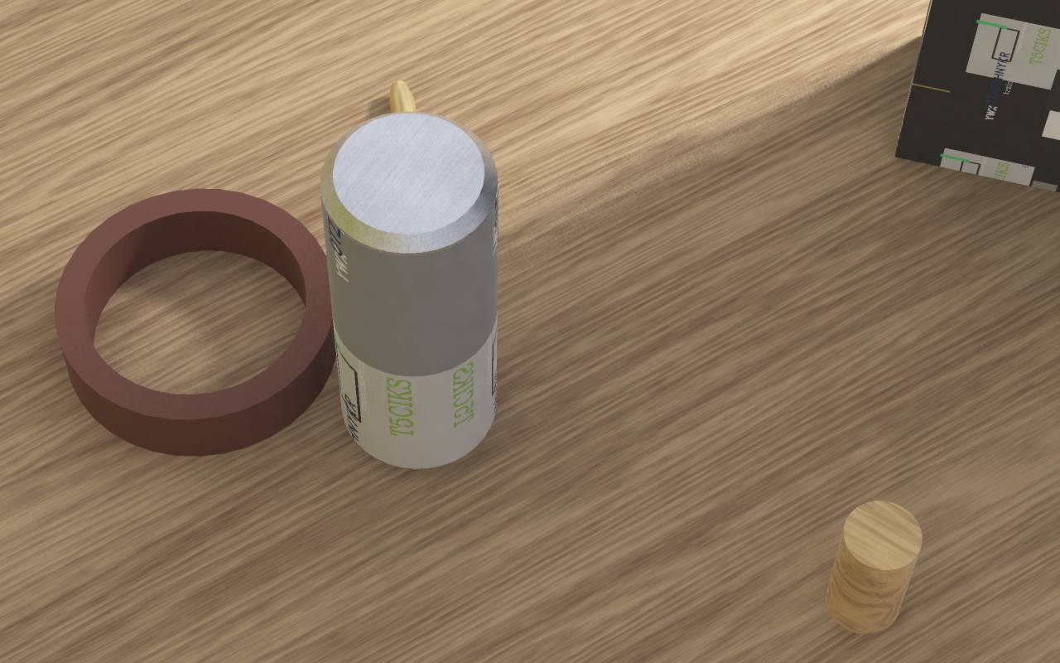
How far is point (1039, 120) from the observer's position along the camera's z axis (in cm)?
81.9

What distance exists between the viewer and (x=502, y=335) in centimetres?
81.0

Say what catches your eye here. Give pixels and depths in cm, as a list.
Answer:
- cylinder (873, 567): 71.2 cm

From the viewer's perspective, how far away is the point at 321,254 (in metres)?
0.799

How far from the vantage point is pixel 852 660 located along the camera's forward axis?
0.743 meters

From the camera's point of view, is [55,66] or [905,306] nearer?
[905,306]

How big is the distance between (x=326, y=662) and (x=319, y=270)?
0.139 m

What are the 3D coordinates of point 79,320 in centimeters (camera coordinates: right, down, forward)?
(-15.3, -0.4, 78.2)

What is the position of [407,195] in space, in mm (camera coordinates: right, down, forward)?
(-36, -40, 677)

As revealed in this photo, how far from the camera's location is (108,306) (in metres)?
0.814

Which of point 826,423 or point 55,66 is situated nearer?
point 826,423

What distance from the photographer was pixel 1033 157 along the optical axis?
836 mm

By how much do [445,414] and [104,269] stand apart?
141 mm

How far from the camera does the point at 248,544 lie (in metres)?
0.763

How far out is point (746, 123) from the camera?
0.865 meters

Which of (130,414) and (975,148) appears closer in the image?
(130,414)

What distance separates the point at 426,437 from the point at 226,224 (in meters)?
0.118

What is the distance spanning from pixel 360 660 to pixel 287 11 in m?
0.278
